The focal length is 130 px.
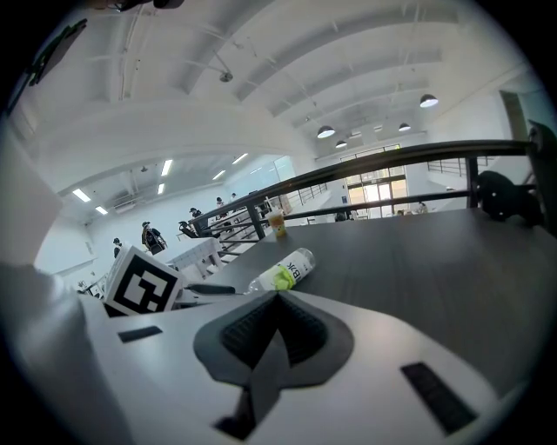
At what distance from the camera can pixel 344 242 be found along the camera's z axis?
41.7cm

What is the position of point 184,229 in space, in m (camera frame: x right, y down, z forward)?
(-2.048, 0.080, 2.446)

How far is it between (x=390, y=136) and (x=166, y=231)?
416.24 inches

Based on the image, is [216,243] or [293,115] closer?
[216,243]

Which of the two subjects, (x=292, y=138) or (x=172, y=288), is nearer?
(x=172, y=288)

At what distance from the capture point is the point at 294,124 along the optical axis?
4.69 metres

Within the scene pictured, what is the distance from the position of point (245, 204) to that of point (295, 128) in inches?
219.32

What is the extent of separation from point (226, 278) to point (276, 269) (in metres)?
0.25

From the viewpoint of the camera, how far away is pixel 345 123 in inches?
180.74

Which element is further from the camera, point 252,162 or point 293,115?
point 252,162

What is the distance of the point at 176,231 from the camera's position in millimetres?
4857

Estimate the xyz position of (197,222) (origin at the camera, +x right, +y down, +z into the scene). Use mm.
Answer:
(-1303, -51, 1868)

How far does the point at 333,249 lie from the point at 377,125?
6881mm

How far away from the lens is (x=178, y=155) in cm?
176.0

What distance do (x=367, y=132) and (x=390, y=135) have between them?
42.02 inches

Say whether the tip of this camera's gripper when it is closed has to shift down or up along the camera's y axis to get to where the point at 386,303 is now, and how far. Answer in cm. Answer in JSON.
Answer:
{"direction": "down", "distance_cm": 8.3}

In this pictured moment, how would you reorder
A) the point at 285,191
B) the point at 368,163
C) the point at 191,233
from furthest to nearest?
the point at 191,233 → the point at 285,191 → the point at 368,163

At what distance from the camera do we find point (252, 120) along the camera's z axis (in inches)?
124.03

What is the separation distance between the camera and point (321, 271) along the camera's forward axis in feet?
1.06

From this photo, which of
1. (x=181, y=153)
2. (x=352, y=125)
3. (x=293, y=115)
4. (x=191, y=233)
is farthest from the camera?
(x=352, y=125)

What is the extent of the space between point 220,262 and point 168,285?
4.592 ft

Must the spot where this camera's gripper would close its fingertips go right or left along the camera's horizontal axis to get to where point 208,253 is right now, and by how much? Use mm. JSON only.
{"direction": "left", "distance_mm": 723}

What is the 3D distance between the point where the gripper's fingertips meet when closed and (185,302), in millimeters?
115

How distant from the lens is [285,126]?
4.38m

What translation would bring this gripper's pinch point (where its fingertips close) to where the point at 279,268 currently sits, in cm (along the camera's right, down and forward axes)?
(0.6, 4.4, 17.5)

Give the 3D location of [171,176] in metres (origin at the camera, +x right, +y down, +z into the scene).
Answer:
(-4.577, -2.039, 4.411)

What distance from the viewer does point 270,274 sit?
0.896 feet
